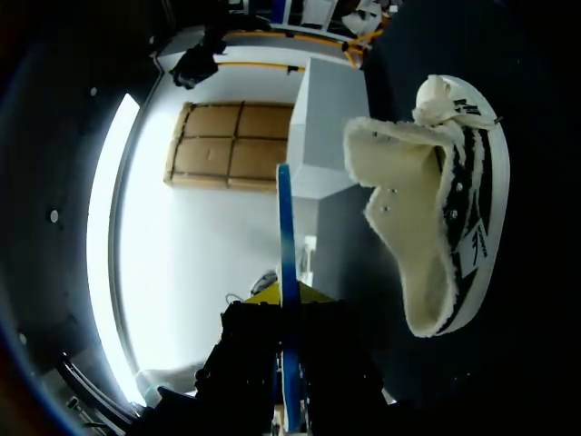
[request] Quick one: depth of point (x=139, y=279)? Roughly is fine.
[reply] ~1.3 m
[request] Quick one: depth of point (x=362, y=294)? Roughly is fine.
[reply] ~0.3 m
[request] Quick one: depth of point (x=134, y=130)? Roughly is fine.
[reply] ~1.3 m
